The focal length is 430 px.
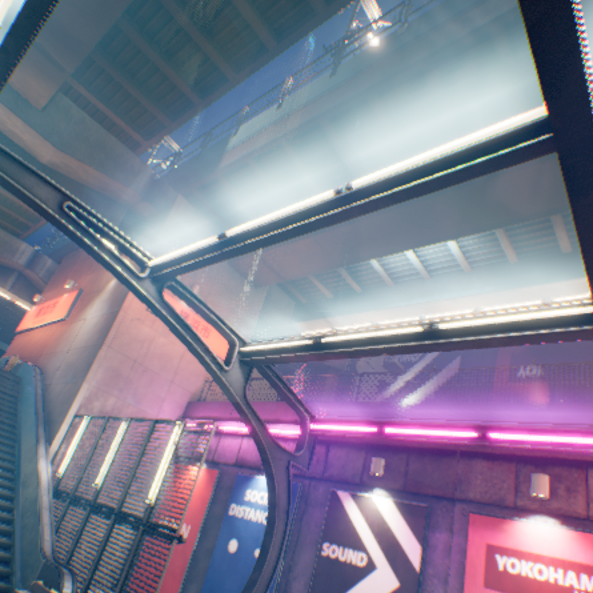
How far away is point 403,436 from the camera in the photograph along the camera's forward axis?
9741mm

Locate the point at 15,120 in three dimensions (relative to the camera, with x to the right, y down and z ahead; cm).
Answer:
(-966, -594, 1484)

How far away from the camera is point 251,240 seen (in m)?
6.86

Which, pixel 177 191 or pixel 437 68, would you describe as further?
pixel 177 191

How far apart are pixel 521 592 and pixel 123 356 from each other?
13698 millimetres

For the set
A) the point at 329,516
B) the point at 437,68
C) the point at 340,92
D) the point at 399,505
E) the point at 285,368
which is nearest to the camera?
the point at 399,505

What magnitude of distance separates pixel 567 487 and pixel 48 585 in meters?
9.23

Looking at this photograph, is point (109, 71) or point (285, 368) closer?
point (109, 71)

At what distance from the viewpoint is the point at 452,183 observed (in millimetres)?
4883

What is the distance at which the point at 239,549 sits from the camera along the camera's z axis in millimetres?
11506

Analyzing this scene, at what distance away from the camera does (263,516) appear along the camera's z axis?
38.3 feet

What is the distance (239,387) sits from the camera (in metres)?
9.75

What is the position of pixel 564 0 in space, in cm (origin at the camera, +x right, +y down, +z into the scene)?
(180, -197, 319)

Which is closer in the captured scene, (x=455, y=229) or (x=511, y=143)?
(x=511, y=143)

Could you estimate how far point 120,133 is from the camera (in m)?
17.9

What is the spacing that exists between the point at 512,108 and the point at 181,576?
16.7 meters

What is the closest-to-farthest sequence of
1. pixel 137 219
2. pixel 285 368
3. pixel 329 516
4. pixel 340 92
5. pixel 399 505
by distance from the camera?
1. pixel 399 505
2. pixel 329 516
3. pixel 340 92
4. pixel 137 219
5. pixel 285 368

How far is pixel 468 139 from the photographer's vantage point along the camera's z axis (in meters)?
4.59

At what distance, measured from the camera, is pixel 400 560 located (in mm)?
8952

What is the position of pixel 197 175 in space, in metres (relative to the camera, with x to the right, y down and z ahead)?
(-4.38, -5.21, 19.14)

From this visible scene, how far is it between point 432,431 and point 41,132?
52.1ft

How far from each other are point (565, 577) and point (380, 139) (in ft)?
42.6

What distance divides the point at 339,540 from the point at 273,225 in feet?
26.1
